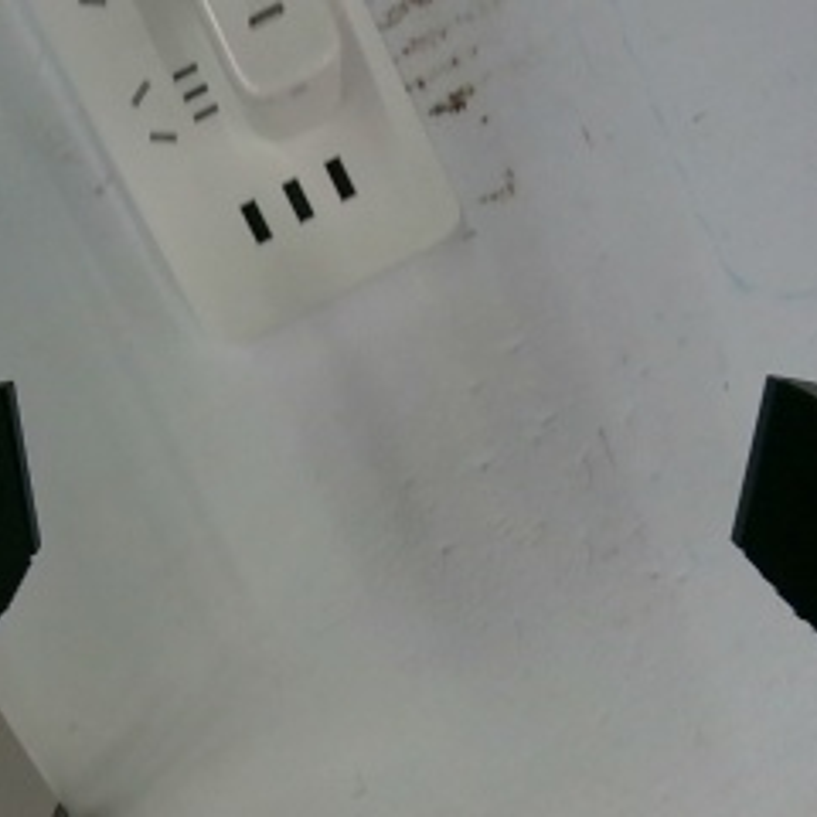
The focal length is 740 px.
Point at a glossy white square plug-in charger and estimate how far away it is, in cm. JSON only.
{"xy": [243, 93], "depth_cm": 21.4}
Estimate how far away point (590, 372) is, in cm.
26.0
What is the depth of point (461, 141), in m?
0.247
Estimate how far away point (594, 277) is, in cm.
25.5
